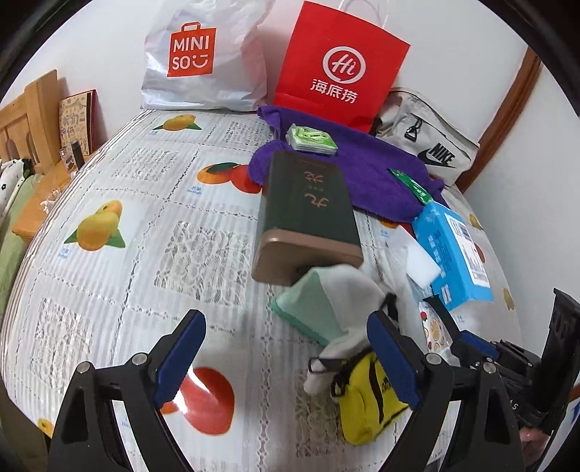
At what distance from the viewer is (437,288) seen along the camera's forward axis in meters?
0.240

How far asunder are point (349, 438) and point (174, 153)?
0.365 metres

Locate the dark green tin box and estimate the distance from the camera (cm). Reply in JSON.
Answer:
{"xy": [308, 207], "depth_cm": 17.1}

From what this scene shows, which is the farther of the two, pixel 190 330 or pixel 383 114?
pixel 383 114

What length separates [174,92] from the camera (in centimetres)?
29.3

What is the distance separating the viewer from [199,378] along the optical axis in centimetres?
13.2

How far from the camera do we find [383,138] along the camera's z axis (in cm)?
46.3

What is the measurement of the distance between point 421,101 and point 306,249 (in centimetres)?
50.3

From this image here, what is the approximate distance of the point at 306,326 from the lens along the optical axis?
0.555ft

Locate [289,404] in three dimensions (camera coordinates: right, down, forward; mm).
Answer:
(2, 114, 139)

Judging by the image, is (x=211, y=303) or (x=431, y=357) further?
(x=211, y=303)

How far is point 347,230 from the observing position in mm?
169

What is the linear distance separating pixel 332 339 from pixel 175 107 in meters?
0.456

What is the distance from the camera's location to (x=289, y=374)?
0.154 m

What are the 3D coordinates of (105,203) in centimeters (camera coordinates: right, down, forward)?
(-20.4, -5.5, 18.5)

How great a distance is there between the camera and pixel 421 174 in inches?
15.61

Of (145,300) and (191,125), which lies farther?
(191,125)

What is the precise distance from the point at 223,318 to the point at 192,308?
26 mm
